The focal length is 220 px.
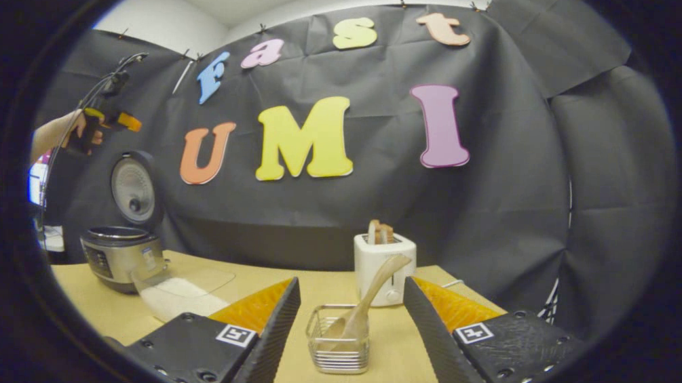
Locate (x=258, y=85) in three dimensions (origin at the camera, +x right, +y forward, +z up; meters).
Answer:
(-0.360, 0.832, 0.530)

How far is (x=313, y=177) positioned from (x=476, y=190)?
1.700ft

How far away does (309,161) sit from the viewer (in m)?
0.716

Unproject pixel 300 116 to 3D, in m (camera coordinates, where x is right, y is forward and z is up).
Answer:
(-0.145, 0.751, 0.307)

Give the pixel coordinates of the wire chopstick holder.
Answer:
[337, 348]

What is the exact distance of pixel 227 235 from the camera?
762 millimetres

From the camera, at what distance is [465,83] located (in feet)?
1.972

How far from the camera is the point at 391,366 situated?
0.213 metres

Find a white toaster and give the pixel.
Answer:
(369, 258)

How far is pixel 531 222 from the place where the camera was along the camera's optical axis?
505 mm

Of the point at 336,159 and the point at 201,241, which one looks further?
the point at 201,241

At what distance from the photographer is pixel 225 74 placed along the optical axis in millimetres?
923

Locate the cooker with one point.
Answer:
(122, 254)

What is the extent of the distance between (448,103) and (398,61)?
278 millimetres

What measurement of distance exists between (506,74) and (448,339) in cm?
92.5

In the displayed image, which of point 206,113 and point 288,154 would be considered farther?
point 206,113

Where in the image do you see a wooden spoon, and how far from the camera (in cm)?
[357, 313], 23.3 cm

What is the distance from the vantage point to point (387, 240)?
516 mm

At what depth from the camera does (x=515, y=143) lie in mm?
543

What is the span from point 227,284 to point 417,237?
1.992 ft

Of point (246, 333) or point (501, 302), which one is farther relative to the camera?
point (501, 302)
